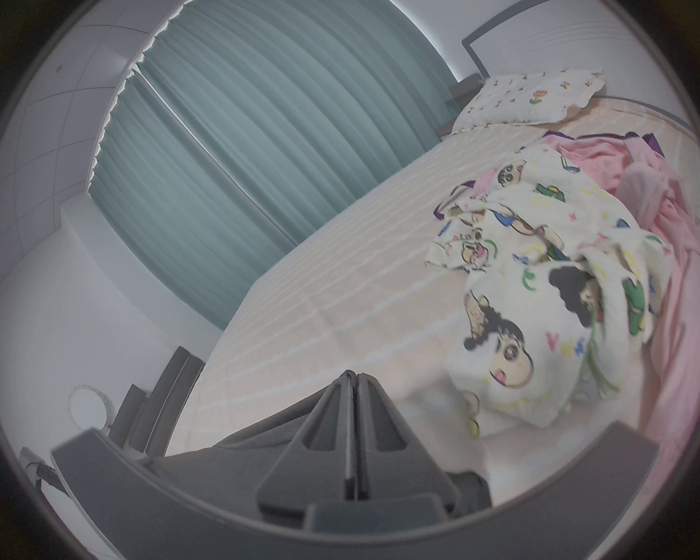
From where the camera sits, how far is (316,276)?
0.534 m

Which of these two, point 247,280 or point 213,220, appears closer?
point 213,220

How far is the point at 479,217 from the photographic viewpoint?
179 millimetres

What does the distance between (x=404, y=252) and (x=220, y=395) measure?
0.583 m

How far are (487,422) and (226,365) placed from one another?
0.671 metres

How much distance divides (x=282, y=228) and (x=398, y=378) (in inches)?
57.68

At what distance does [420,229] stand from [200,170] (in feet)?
5.607

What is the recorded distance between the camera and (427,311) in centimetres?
21.5

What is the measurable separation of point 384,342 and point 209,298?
2302 mm

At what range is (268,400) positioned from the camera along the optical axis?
0.275m

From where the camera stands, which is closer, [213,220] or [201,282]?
[213,220]

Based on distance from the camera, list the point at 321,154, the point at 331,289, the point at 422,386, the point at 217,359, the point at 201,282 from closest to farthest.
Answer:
1. the point at 422,386
2. the point at 331,289
3. the point at 217,359
4. the point at 321,154
5. the point at 201,282

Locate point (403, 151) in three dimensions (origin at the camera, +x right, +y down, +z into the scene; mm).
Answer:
(376, -895, 1131)

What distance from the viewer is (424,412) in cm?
13.9

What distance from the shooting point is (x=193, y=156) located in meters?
1.041

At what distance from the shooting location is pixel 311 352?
29.8 cm

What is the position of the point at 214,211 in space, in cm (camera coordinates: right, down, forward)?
(-113.1, -57.6, 132.5)

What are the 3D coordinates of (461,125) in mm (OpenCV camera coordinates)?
(529, -724, 650)

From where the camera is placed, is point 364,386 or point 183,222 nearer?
point 364,386

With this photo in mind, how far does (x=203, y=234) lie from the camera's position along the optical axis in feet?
4.699

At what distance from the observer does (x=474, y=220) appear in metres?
0.186

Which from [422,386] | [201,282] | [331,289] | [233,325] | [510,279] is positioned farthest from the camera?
[201,282]

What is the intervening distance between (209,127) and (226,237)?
2.994 feet
